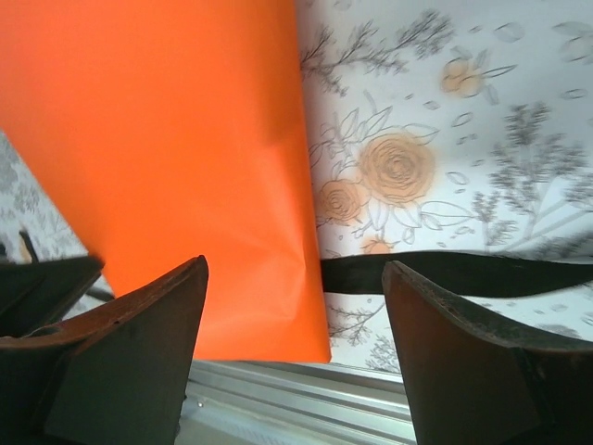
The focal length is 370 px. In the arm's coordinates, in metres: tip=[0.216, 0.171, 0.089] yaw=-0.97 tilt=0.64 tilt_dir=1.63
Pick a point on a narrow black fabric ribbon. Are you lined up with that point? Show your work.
Narrow black fabric ribbon: pixel (466, 273)
Spot straight below the gripper: (369, 194)
Error right in the picture ≈ 0.059 m
Error up in the picture ≈ -0.031 m
Picture right, in the arm's axes = (cos(yaw), sin(yaw)) = (cos(-0.97), sin(-0.97)) = (0.565, -0.825)
Picture up, in the arm's axes = (-sin(yaw), cos(yaw)) = (0.825, 0.565)
Move = error right × picture right + error up × picture up = 0.059 × (0.565, -0.825) + (-0.031) × (0.825, 0.565) = (0.008, -0.066) m
Target = tip + move = (0.216, 0.171) + (0.008, -0.066) = (0.224, 0.105) m
Distance to move = √(0.008² + (-0.066)²) = 0.066 m
Lined up (within 0.02 m)? 0.066 ≥ 0.02, so no
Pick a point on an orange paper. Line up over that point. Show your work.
Orange paper: pixel (151, 113)
Spot straight below the gripper: (369, 194)
Error right in the picture ≈ -0.118 m
Error up in the picture ≈ 0.038 m
Picture right, in the arm's axes = (cos(yaw), sin(yaw)) = (cos(-0.97), sin(-0.97)) = (0.565, -0.825)
Picture up, in the arm's axes = (-sin(yaw), cos(yaw)) = (0.825, 0.565)
Move = error right × picture right + error up × picture up = -0.118 × (0.565, -0.825) + 0.038 × (0.825, 0.565) = (-0.035, 0.119) m
Target = tip + move = (0.216, 0.171) + (-0.035, 0.119) = (0.181, 0.290) m
Distance to move = √((-0.035)² + 0.119²) = 0.124 m
Lined up before the move (within 0.02 m)? 0.124 ≥ 0.02, so no
